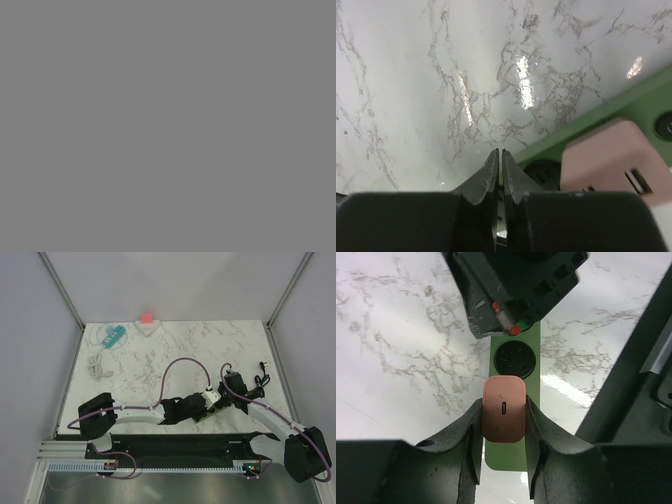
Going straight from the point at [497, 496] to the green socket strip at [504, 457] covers 8 centimetres.
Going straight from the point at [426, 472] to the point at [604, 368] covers 22 centimetres.
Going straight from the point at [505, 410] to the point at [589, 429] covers 14 centimetres.
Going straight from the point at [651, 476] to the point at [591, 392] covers 21 centimetres.
